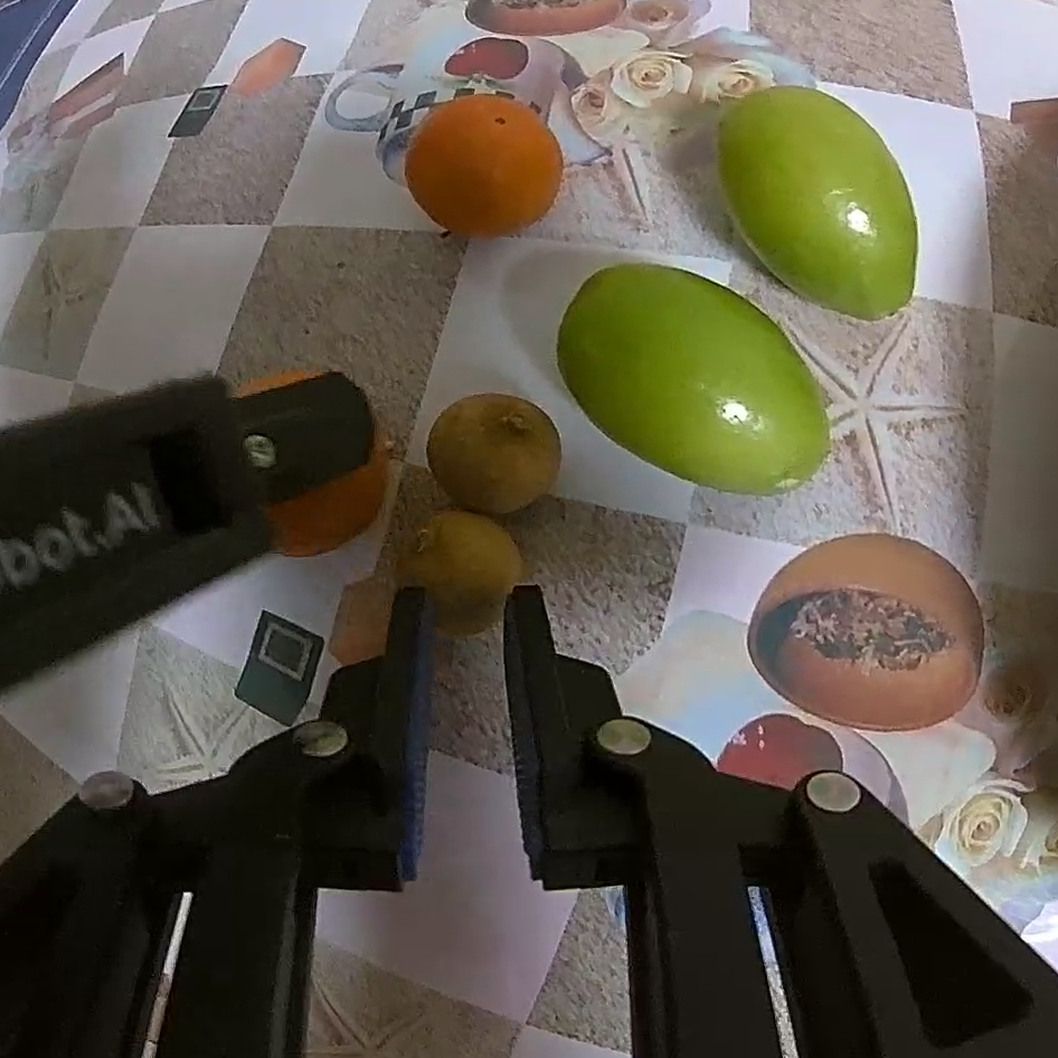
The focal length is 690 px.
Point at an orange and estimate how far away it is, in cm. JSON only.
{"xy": [484, 169], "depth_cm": 14.7}
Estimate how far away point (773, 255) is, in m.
0.13
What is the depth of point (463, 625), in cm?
13.8
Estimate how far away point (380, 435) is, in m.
0.17
